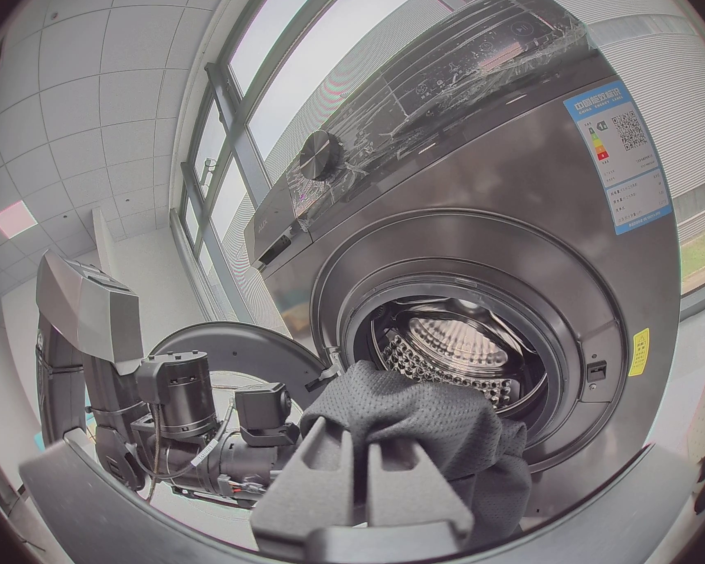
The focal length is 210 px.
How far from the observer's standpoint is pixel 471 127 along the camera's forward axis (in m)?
0.131

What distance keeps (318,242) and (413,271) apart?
0.442 feet

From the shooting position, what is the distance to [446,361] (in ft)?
1.795

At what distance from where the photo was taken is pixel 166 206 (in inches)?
107.74

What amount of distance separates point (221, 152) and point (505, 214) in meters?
2.278

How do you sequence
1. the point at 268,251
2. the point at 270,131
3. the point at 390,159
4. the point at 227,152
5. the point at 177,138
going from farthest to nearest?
the point at 177,138 → the point at 227,152 → the point at 270,131 → the point at 268,251 → the point at 390,159

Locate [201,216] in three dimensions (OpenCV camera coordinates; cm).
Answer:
(-196.4, -83.5, 233.5)

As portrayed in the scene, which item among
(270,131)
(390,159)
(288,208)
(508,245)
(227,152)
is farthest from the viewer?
(227,152)

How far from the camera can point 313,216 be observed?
0.885 ft

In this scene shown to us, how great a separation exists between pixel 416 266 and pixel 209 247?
2.872 metres

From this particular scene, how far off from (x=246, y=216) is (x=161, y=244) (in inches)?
104.04

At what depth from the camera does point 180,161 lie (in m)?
2.198

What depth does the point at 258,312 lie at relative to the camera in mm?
2183

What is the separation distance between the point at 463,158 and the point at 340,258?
185 mm

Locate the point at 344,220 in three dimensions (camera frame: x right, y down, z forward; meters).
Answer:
(-0.010, -0.073, 0.246)

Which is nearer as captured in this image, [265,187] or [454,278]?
[454,278]

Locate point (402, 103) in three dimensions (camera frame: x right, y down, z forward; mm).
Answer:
(44, -160, 152)

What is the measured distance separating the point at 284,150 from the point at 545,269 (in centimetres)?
142.8

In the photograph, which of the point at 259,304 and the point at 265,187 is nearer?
the point at 265,187

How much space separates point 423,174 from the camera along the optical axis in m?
0.172

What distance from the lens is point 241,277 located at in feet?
7.295

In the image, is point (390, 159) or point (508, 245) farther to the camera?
point (390, 159)

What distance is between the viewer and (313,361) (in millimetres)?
368
